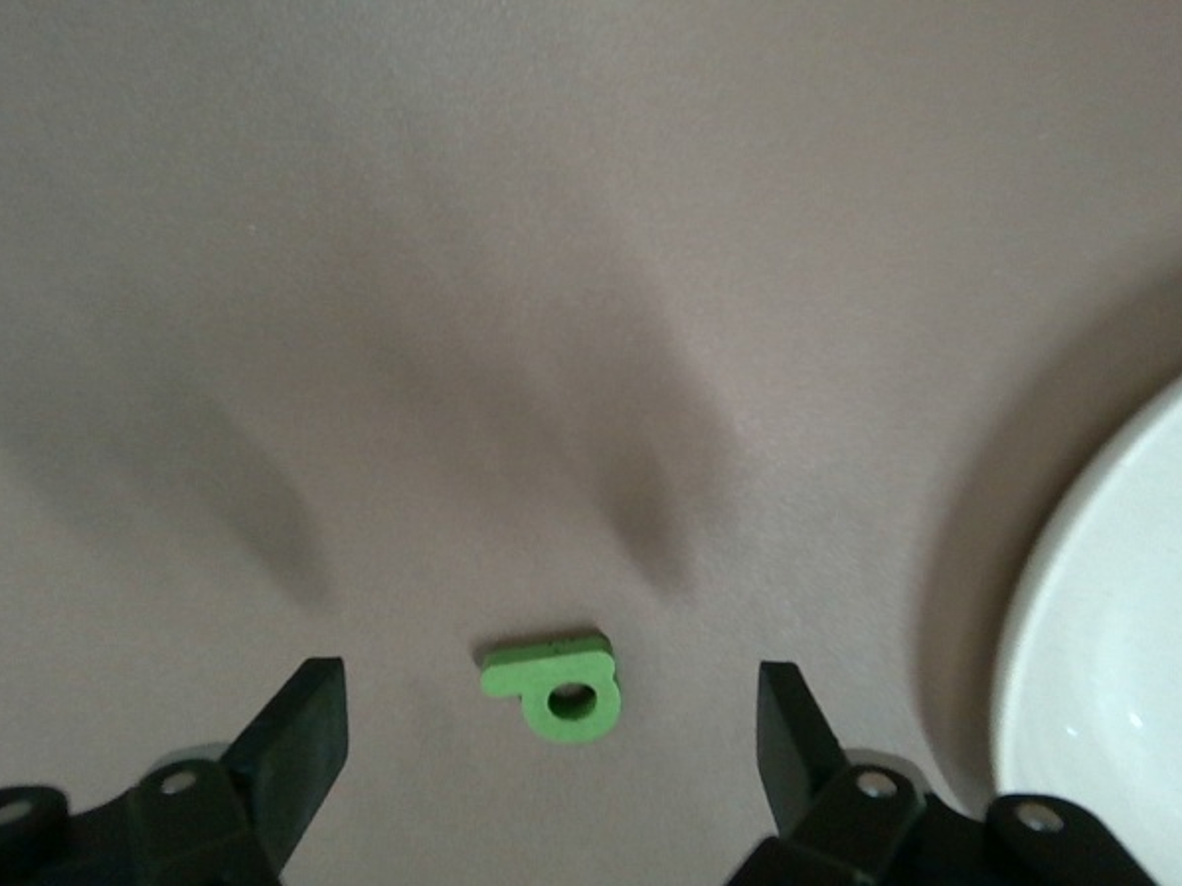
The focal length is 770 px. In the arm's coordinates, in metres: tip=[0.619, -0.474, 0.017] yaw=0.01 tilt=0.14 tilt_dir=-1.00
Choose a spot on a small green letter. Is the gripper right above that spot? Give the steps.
Small green letter: pixel (554, 685)
Where the gripper would land: (550, 677)
Gap right in the picture ≈ 0.001 m
Gap up in the picture ≈ -0.003 m
Picture right, in the arm's axes = (cos(yaw), sin(yaw)) = (cos(0.01), sin(0.01)) = (1.000, 0.010)
Picture up, in the arm's axes = (-sin(yaw), cos(yaw)) = (-0.010, 1.000)
Move = gap right × picture right + gap up × picture up = 0.001 × (1.000, 0.010) + (-0.003) × (-0.010, 1.000) = (0.001, -0.003) m
Goal = tip + move = (0.619, -0.474) + (0.001, -0.003) = (0.620, -0.477) m
Length of the move = √(0.001² + (-0.003)²) = 0.003 m
Lined up (within 0.02 m)? 0.003 < 0.02, so yes
